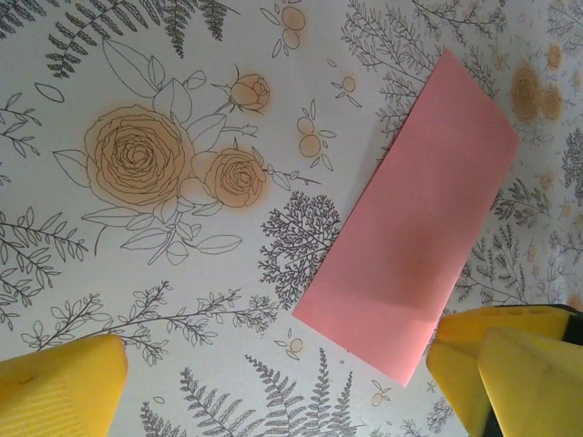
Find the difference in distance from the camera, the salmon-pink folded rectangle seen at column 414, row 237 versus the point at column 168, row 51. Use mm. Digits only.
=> 80
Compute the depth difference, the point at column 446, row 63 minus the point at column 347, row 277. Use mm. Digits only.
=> 33
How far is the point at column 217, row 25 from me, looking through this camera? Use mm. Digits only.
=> 153
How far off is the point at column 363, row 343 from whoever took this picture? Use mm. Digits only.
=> 206
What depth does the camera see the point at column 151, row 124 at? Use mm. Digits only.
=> 142
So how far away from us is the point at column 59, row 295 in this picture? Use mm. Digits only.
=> 129
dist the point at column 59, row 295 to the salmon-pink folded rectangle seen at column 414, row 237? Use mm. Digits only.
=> 188
